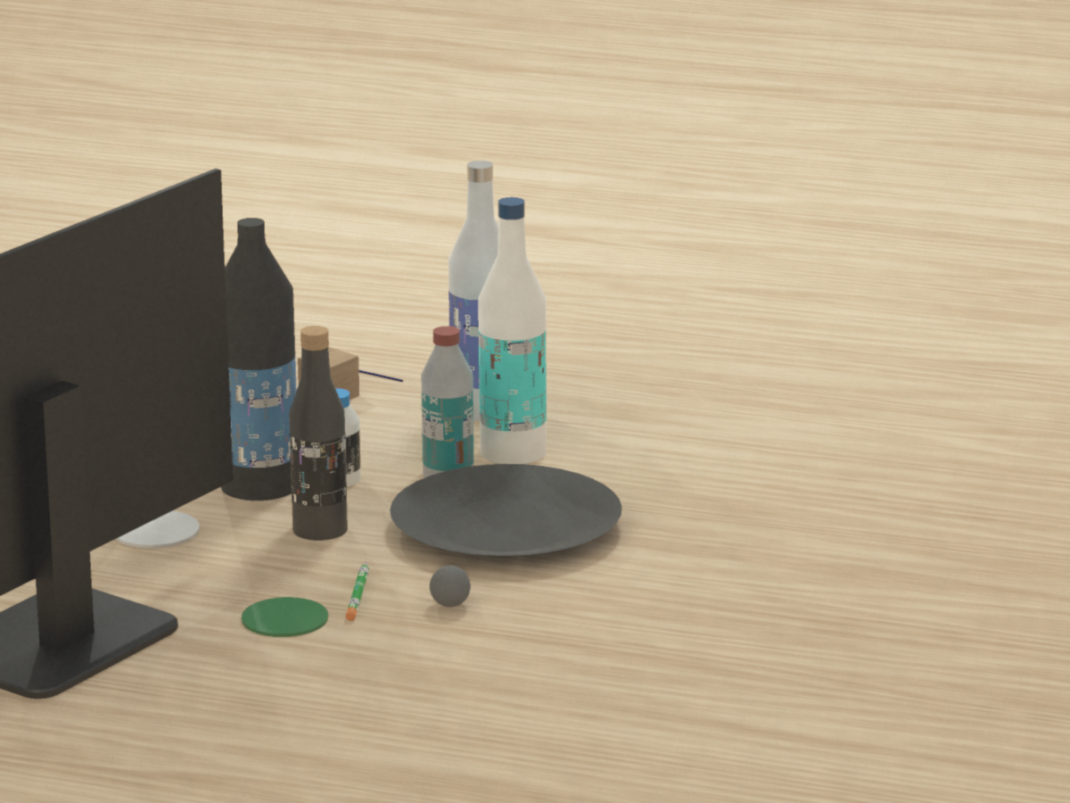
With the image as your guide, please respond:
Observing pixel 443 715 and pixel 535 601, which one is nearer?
pixel 443 715

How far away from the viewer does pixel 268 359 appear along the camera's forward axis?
4.130 m

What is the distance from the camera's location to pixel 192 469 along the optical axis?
3966 mm

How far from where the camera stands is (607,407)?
4.442 meters

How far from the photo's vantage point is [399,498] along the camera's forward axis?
413.7 centimetres

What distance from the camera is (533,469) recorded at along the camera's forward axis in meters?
4.213

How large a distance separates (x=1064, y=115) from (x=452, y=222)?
3.256ft

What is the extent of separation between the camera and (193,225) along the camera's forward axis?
152.85 inches

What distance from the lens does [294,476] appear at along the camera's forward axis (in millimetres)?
4073

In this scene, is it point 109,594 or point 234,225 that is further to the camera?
point 234,225

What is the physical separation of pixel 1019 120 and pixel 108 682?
2.155 metres

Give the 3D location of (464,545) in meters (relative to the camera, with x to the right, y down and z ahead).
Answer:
(-0.076, 0.155, 4.063)

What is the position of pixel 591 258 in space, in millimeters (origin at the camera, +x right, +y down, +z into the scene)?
(74, -186, 4927)

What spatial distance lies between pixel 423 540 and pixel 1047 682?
0.699m

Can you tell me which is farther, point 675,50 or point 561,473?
point 675,50

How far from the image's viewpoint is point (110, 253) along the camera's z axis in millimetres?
3784

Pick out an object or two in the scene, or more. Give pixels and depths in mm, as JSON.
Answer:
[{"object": "coaster", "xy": [284, 616], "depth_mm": 3897}, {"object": "monitor", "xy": [105, 418], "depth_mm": 3833}]

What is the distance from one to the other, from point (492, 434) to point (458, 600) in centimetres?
40.5
